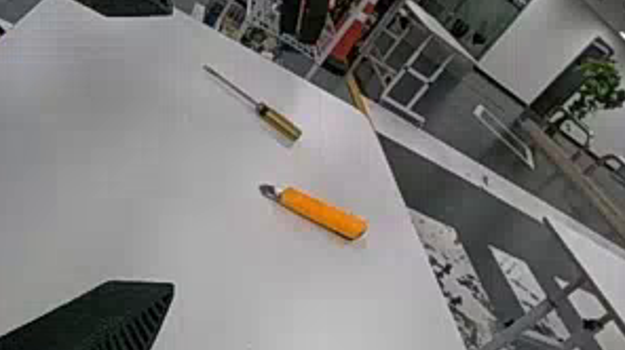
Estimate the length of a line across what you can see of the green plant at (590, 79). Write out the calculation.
Real size: about 76.1 cm
Edges: (585, 62), (599, 108)
Size in the image = sqrt((599 - 585)^2 + (108 - 62)^2) = 48 px
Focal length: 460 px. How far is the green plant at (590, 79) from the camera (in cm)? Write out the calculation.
Depth = focal length * real size / size in the image = 460 * 76.1 / 48 = 729.3 cm
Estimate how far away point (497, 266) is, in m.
2.756
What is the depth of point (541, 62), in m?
7.218
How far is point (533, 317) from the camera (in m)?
1.420
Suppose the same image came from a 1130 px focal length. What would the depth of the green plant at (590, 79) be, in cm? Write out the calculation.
Depth = focal length * real size / size in the image = 1130 * 76.1 / 48 = 1791.5 cm
